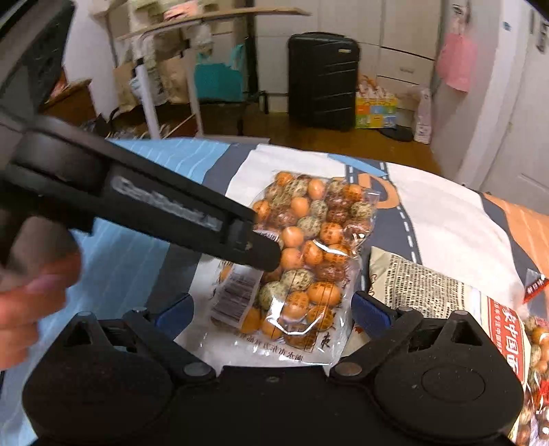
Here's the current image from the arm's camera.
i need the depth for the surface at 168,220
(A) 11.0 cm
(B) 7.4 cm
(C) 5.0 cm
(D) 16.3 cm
B
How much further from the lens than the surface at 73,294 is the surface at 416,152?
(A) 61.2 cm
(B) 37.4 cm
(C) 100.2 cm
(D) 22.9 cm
C
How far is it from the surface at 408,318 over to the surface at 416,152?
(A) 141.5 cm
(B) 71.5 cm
A
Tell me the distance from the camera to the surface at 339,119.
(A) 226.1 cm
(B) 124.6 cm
B
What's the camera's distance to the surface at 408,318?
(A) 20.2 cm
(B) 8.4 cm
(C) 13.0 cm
B
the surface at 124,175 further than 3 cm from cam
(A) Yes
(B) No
A
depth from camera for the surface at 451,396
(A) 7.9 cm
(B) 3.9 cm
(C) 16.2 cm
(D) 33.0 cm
B
